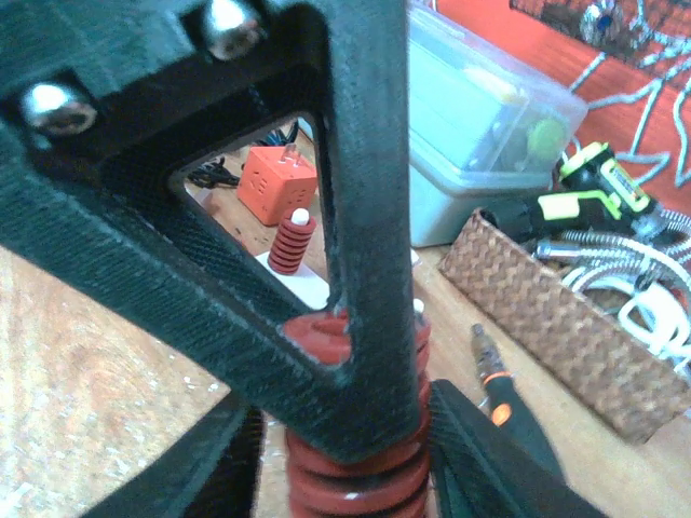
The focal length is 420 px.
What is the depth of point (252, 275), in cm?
9.5
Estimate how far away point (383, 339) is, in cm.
6.3
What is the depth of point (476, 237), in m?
0.45
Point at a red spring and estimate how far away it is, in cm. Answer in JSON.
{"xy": [296, 227], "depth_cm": 34.9}
